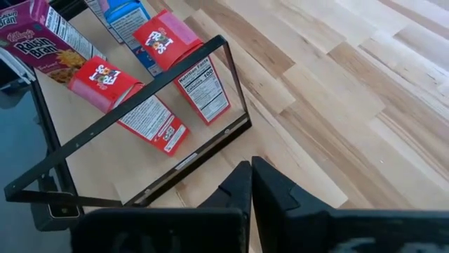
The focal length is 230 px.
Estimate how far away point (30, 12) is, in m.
0.268
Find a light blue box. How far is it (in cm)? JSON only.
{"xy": [127, 16], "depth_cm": 23.9}
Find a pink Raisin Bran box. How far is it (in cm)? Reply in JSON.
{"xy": [39, 37], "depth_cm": 29.1}
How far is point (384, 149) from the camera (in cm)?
29.2
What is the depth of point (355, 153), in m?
0.297
